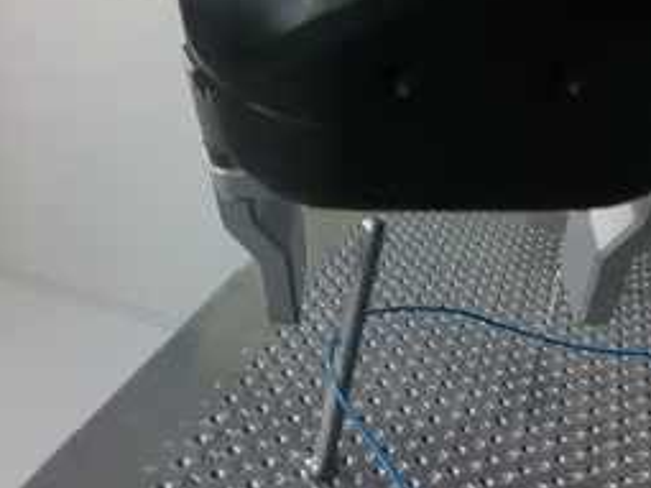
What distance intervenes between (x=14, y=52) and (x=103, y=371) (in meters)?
0.614

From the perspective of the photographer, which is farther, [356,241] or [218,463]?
[356,241]

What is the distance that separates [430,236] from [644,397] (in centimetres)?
25.1

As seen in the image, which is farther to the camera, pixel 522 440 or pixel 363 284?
pixel 522 440

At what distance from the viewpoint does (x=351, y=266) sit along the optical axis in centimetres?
64.1

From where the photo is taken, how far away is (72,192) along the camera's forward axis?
1598mm

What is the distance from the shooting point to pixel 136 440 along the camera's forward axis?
1.417 ft

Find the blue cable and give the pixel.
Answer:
(598,351)

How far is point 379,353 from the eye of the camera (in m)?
0.536

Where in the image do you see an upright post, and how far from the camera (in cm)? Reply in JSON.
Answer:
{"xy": [343, 371], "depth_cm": 39.3}

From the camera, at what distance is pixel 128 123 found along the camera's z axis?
58.40 inches

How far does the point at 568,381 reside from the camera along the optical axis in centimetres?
53.6

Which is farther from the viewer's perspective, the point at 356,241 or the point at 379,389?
the point at 356,241

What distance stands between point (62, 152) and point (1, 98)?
149mm

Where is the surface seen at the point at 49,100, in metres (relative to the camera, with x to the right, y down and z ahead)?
(-0.518, -0.269, 1.521)

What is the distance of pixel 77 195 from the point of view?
159.8 cm

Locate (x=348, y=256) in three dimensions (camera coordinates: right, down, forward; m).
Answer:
(0.019, 0.011, 0.654)

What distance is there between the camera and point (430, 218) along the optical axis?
2.455 feet

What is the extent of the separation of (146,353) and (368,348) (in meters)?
1.103
